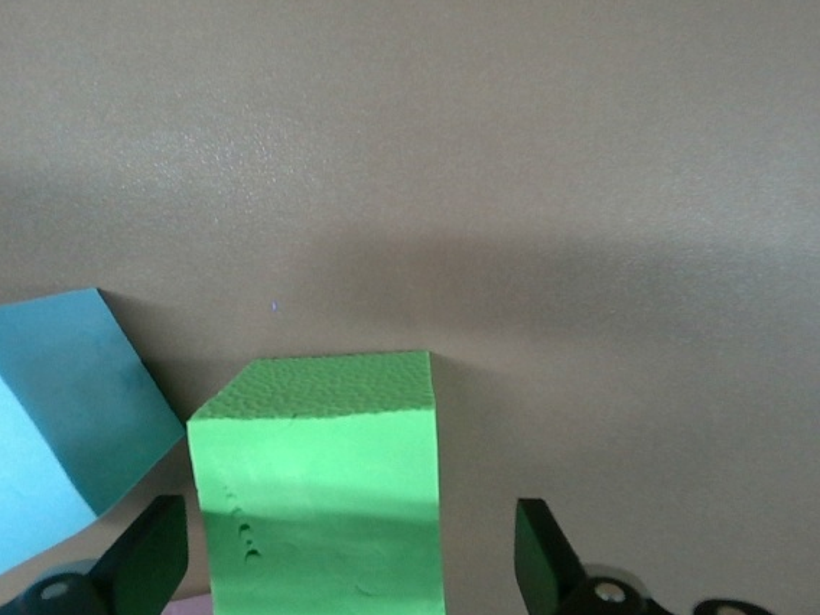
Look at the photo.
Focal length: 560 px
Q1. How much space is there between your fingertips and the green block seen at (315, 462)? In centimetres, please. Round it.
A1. 4 cm

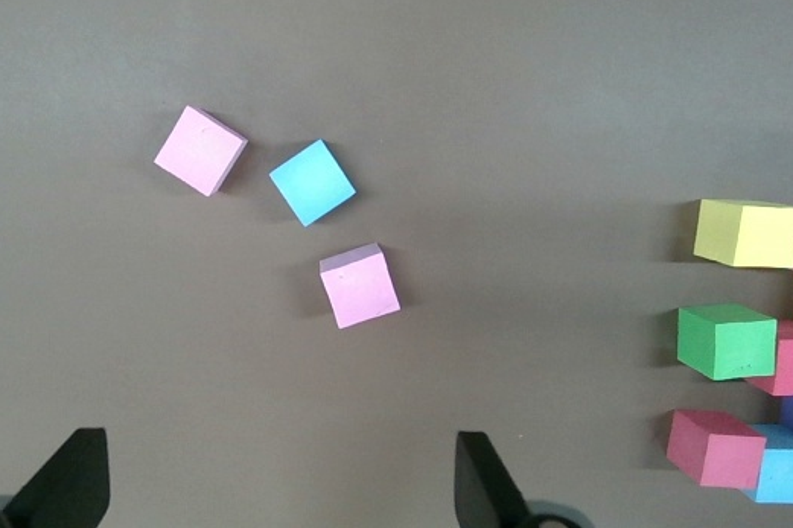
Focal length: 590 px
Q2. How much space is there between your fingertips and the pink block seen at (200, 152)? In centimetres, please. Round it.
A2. 42 cm

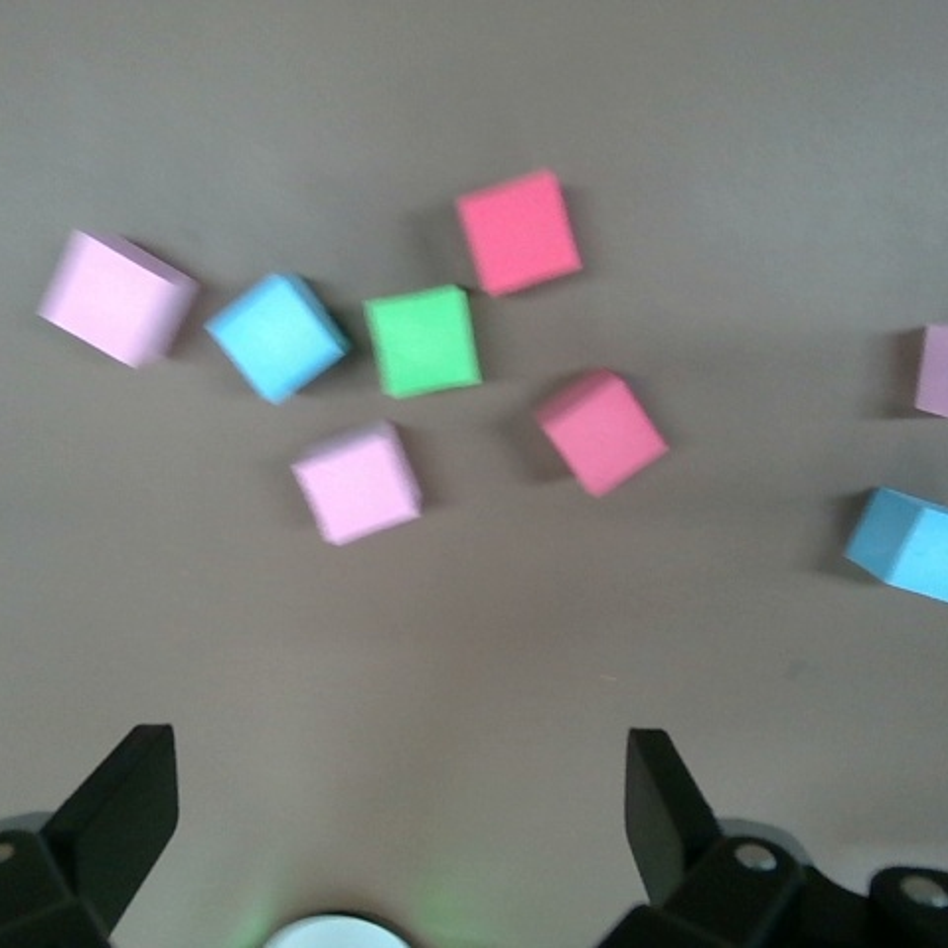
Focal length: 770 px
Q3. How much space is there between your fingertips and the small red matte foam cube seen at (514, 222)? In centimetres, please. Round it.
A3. 39 cm

